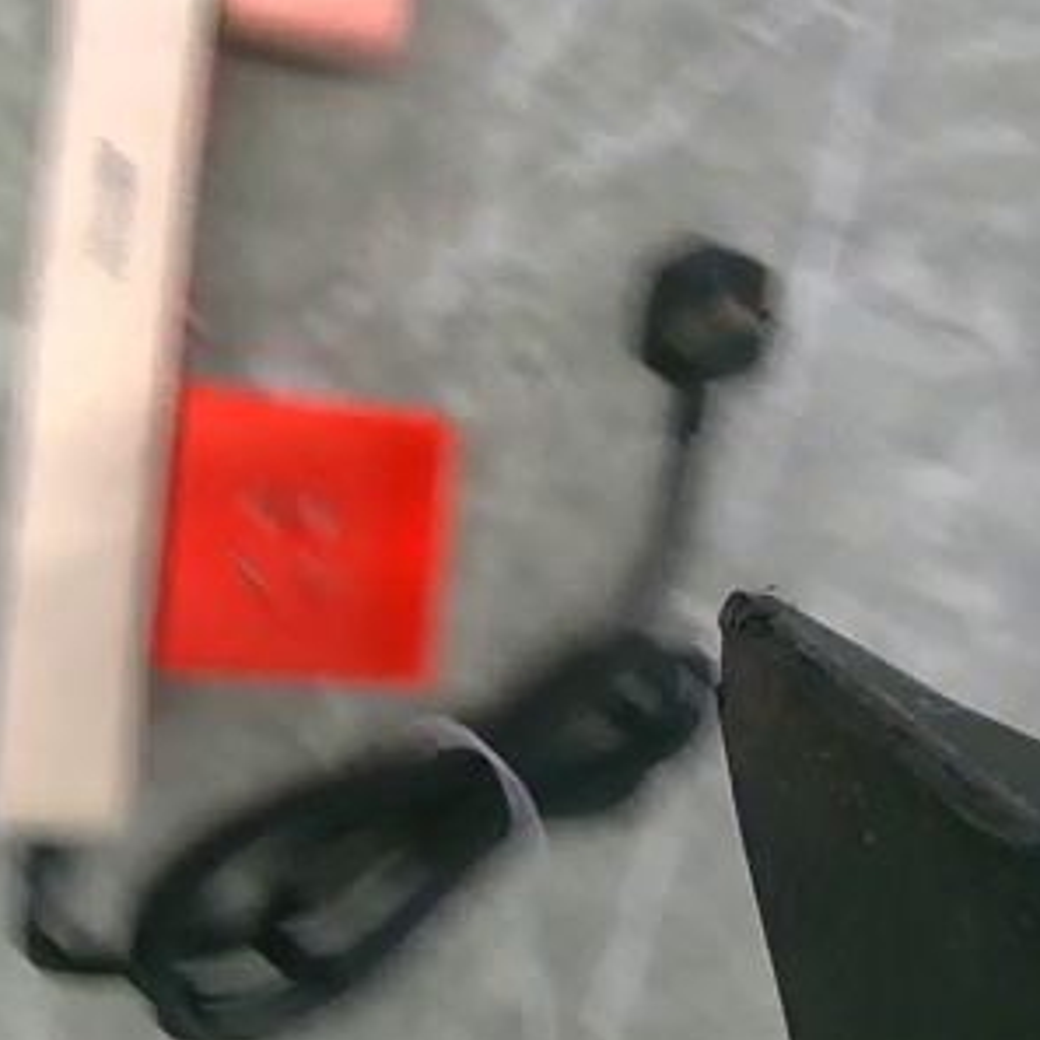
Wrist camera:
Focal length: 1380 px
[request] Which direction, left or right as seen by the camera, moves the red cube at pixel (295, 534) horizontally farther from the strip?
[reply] right
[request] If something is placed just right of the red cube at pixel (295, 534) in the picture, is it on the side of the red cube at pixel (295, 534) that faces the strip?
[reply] no
